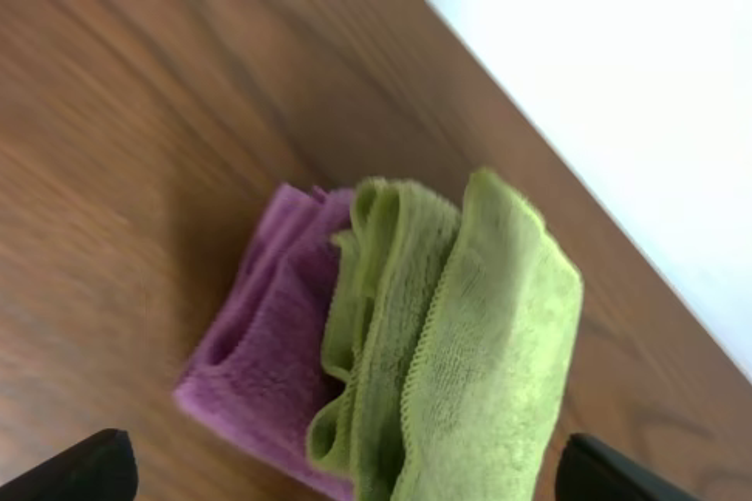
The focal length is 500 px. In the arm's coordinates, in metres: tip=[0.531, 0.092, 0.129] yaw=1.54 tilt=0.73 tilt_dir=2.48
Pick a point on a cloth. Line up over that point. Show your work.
Cloth: at (452, 322)
Where the gripper would land: (213, 398)
Error right in the image ≈ 0.075 m
Error up in the image ≈ 0.028 m
Image right, in the arm's axes = (cos(yaw), sin(yaw)) = (cos(1.54), sin(1.54)) = (0.031, 1.000)
Image up, in the arm's axes = (-sin(yaw), cos(yaw)) = (-1.000, 0.031)
Move = error right × image right + error up × image up = 0.075 × (0.031, 1.000) + 0.028 × (-1.000, 0.031) = (-0.026, 0.076) m
Target = tip + move = (0.531, 0.092) + (-0.026, 0.076) = (0.505, 0.168) m
Length of the move = √((-0.026)² + 0.076²) = 0.080 m
Lined up before moving (within 0.02 m)? 0.080 ≥ 0.02, so no
